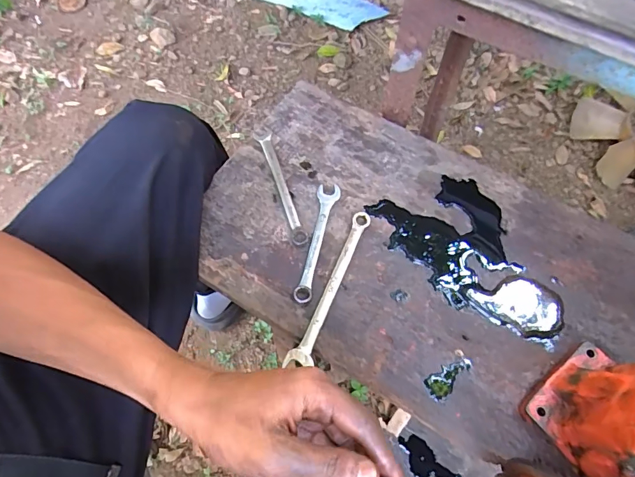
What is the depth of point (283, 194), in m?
0.48
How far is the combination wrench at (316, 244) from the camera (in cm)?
45.2
